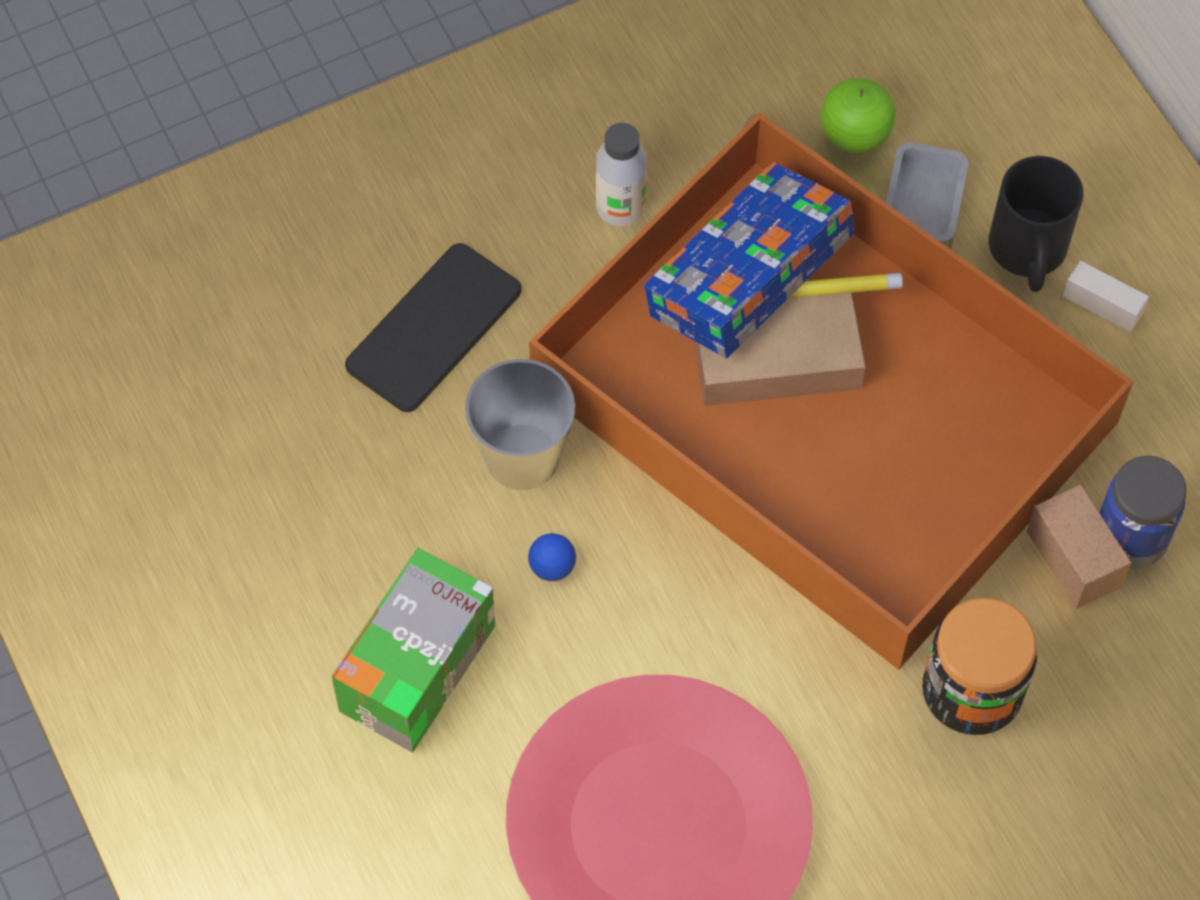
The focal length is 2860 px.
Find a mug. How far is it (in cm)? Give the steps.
Position in the image: (1035, 217)
Edges: (1018, 274), (1051, 157)
Size in pixels = √((1051 - 1018)² + (274 - 157)²) = 122 px
True size ≈ 10.6 cm
Distance = focal length × true size / size in pixels = 2860 × 10.6 / 122 = 248.5 cm
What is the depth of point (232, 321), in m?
2.463
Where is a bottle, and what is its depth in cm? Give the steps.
Position in the image: (621, 176)
Edges: (596, 174), (645, 174)
Size in pixels = 645 - 596 = 49 px
True size ≈ 4.2 cm
Distance = focal length × true size / size in pixels = 2860 × 4.2 / 49 = 245.1 cm
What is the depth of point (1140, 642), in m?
2.332
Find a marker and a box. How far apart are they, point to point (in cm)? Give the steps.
Marker: at (849, 285), depth ≈ 241.4 cm
Box: at (414, 649), depth ≈ 224.2 cm
Difference in the image plane ≈ 46.3 cm
Depth difference = 241.4 - 224.2 = 17.2 cm
Straight-line distance = √(difference in the image plane² + depth difference²) = √(46.3² + 17.2²) = 49.4 cm
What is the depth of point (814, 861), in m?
2.248
